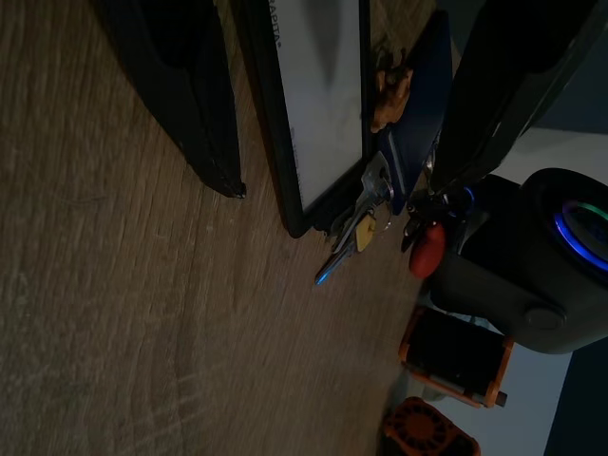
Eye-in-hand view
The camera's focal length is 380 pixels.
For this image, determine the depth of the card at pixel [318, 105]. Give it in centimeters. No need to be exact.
14 cm

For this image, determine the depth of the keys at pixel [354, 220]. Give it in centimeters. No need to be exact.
19 cm

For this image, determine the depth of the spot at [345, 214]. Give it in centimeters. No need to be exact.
18 cm

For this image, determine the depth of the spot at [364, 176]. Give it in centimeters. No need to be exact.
19 cm

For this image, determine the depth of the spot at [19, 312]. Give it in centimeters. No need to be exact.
8 cm

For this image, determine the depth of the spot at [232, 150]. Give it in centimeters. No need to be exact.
10 cm

